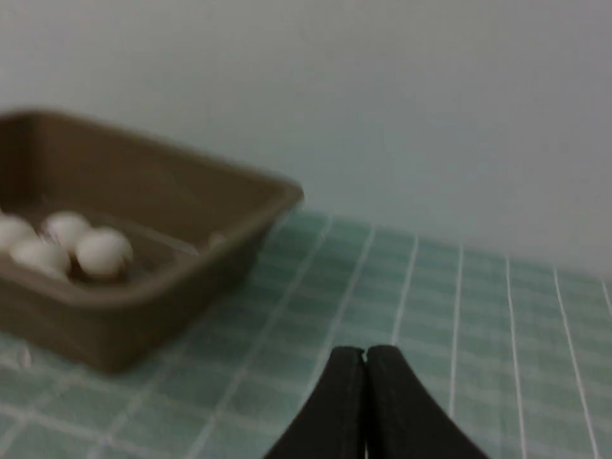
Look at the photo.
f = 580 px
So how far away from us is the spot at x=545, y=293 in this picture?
54.8 centimeters

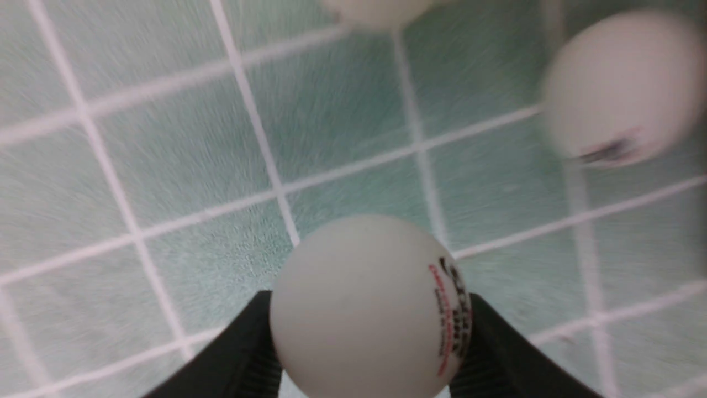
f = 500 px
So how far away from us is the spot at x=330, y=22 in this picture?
15.3 centimeters

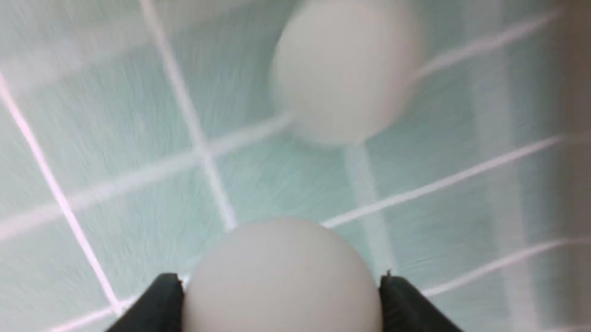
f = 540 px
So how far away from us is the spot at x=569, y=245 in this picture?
20.8 centimeters

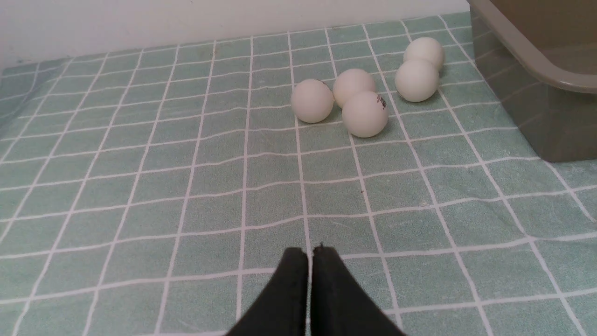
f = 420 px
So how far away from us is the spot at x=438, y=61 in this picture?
40.9 centimeters

